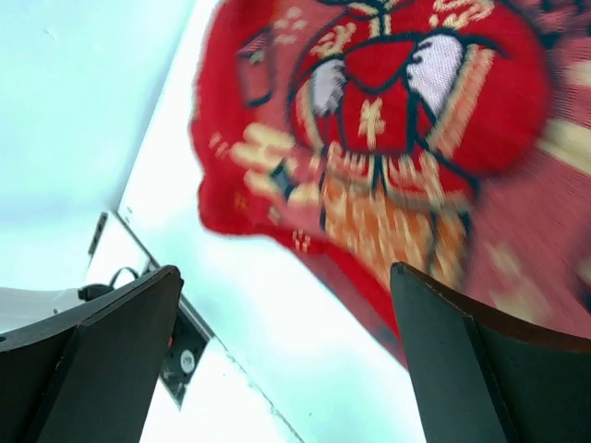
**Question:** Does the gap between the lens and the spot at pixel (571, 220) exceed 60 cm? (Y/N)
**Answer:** N.

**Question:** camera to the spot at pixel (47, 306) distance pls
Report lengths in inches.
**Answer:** Close to 15 in.

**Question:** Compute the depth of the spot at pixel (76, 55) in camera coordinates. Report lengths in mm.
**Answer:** I'd estimate 570 mm.

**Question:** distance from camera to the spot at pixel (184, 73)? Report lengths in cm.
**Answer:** The camera is 65 cm from the spot at pixel (184, 73).

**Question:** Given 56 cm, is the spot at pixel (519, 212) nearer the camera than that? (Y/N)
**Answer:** Y.

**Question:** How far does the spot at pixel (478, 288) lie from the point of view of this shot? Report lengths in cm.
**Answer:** Looks like 28 cm.

